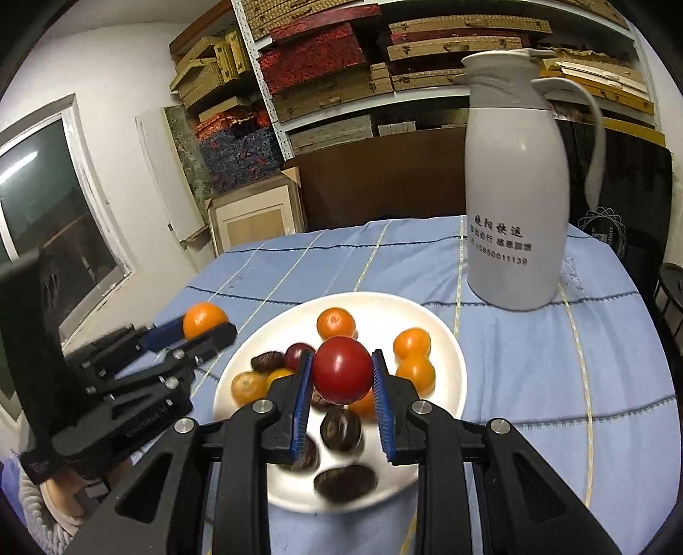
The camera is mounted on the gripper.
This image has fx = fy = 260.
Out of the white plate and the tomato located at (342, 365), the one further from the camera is the white plate.
